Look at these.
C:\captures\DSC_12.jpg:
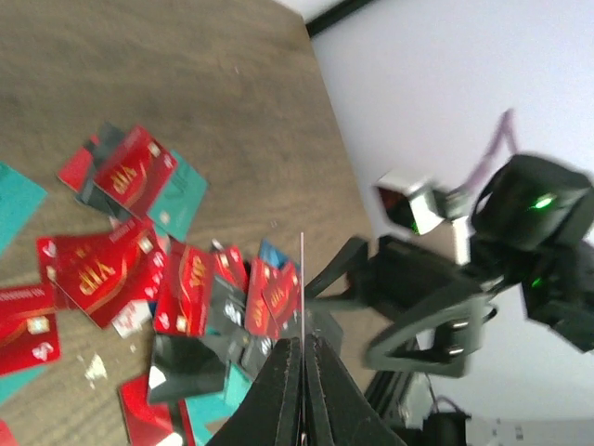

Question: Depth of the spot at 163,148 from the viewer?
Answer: Depth: 0.372 m.

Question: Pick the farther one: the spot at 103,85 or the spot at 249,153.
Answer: The spot at 249,153 is further away.

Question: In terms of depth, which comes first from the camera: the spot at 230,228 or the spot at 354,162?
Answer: The spot at 230,228, it seems.

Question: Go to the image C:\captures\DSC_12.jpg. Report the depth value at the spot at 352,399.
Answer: 0.062 m from the camera.

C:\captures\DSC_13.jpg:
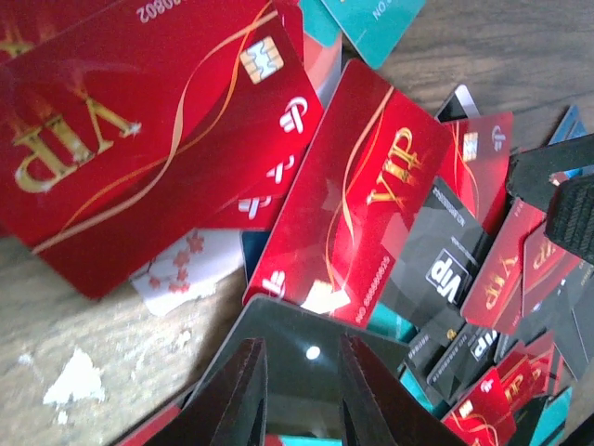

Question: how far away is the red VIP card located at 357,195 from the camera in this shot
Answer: About 0.125 m from the camera.

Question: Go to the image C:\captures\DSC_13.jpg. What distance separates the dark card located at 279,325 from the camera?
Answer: Estimated at 0.122 m.

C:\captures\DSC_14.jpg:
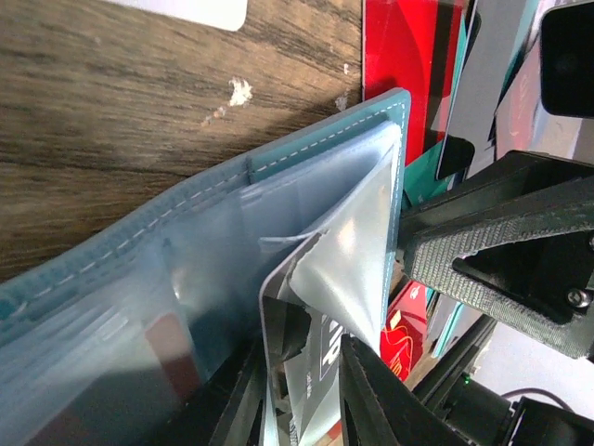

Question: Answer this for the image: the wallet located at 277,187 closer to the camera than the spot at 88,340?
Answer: no

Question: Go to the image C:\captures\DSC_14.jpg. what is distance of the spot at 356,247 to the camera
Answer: Estimated at 0.106 m.

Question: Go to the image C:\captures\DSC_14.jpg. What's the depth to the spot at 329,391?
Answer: 0.123 m, roughly.

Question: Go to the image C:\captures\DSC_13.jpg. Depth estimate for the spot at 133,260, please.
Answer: 0.097 m or so.

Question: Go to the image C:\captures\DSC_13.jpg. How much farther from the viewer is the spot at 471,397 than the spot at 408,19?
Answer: 0.079 m, approximately.

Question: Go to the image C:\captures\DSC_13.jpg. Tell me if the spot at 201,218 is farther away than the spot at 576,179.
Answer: yes

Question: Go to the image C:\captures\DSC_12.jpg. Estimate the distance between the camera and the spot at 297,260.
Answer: The depth is 0.525 m.

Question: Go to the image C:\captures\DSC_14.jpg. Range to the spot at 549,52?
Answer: I'd say 0.147 m.

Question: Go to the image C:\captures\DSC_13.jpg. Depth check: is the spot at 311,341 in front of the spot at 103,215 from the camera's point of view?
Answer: no

